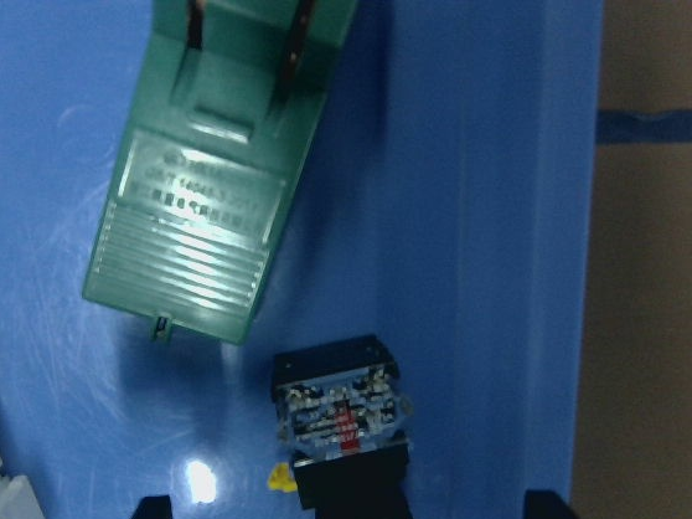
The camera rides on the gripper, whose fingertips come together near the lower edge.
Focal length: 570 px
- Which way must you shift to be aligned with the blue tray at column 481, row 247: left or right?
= right
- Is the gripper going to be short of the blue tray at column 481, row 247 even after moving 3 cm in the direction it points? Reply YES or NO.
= NO
